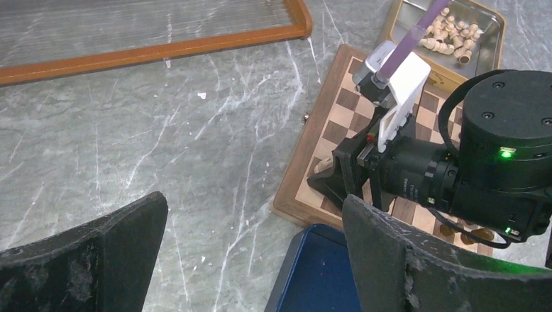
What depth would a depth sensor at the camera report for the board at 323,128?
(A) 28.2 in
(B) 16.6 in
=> (B) 16.6 in
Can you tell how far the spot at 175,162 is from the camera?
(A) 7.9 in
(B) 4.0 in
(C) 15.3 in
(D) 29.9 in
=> (C) 15.3 in
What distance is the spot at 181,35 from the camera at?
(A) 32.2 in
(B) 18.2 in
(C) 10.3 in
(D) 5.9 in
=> (B) 18.2 in
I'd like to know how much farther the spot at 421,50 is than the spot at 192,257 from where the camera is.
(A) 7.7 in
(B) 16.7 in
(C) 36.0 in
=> (A) 7.7 in
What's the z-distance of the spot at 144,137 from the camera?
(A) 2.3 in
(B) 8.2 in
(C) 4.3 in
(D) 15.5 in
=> (D) 15.5 in
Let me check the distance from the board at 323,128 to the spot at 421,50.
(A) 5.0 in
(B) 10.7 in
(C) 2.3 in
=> (B) 10.7 in
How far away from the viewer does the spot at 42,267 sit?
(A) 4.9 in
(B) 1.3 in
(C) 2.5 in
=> (C) 2.5 in
